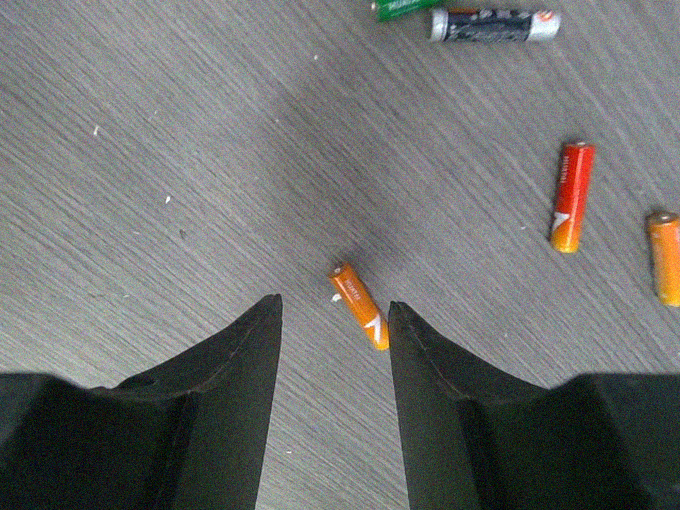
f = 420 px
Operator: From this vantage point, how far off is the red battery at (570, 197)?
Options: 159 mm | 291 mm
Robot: 159 mm
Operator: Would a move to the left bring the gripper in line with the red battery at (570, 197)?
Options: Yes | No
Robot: No
